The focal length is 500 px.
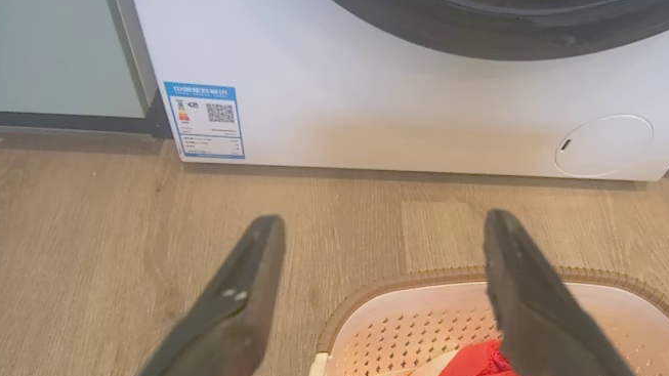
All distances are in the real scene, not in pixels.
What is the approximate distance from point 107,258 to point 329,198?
9.30 inches

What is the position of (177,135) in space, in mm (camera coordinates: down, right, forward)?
(-55, -162, 547)

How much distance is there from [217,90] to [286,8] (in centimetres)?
11.8

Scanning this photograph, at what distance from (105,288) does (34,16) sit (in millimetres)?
256

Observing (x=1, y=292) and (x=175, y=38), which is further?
(x=1, y=292)

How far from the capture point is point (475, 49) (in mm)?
389

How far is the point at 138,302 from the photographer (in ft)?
1.68

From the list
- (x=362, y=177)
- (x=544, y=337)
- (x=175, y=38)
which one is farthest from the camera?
(x=362, y=177)

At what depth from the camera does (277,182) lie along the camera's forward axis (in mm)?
606

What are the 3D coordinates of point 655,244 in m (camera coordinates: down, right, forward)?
(0.070, 0.391, 0.571)

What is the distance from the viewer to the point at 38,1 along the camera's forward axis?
0.43 metres

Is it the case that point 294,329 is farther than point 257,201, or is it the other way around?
point 257,201

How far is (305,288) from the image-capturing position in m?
0.52

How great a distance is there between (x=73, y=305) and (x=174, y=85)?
230mm

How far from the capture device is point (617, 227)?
1.906 feet

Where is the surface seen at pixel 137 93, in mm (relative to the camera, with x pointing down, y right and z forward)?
(-93, -191, 515)

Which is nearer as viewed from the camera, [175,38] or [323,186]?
[175,38]

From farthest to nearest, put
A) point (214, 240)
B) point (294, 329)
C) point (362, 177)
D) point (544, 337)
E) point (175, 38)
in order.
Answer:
1. point (362, 177)
2. point (214, 240)
3. point (294, 329)
4. point (175, 38)
5. point (544, 337)

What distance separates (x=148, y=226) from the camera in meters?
0.57

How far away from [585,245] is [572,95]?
0.19m

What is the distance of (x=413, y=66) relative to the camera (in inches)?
17.92

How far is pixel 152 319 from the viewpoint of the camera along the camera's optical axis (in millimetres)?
502

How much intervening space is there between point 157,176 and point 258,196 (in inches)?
4.74
